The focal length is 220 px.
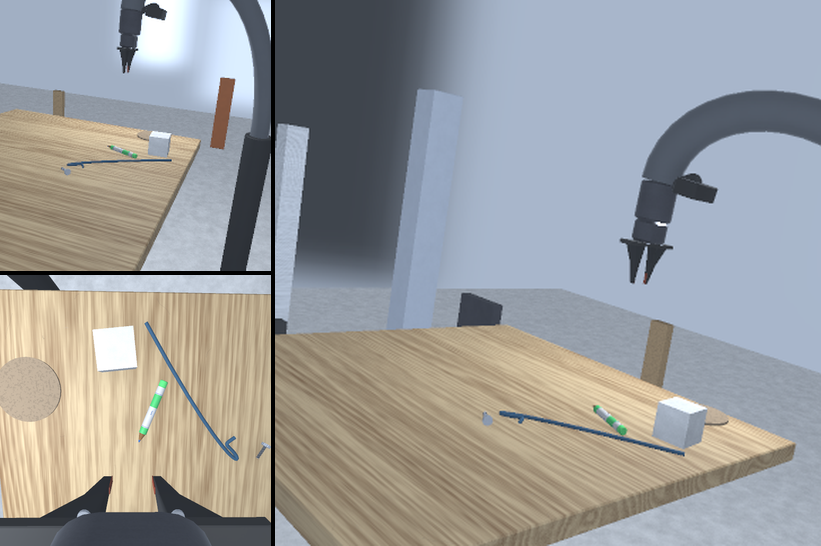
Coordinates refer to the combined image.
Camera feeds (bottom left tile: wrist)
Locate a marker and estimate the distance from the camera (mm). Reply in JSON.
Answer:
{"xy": [152, 409], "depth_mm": 337}

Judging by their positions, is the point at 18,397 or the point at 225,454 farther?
the point at 225,454

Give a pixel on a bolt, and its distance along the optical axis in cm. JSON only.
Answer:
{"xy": [263, 449], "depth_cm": 35.7}

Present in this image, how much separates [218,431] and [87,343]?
252 mm

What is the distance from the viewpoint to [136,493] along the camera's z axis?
369mm

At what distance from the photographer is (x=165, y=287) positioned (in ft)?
3.598

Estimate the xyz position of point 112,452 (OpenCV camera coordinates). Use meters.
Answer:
(-0.038, 0.069, 0.358)

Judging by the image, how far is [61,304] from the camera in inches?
12.72

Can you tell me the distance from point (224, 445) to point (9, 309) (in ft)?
1.294

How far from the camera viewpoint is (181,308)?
33.0 centimetres

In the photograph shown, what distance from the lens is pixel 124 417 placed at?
0.350 metres

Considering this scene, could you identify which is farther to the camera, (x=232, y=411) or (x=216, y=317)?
(x=232, y=411)

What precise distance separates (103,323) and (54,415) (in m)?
0.161

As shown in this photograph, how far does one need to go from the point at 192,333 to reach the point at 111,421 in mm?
186

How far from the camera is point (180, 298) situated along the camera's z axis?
0.328 metres

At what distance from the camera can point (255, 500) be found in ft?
1.243

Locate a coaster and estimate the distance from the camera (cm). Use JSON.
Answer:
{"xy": [27, 389], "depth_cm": 33.5}

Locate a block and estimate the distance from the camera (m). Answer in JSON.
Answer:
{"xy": [114, 348], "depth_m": 0.284}

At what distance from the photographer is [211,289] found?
1.106 meters

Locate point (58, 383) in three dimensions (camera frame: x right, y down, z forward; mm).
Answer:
(-119, -42, 335)
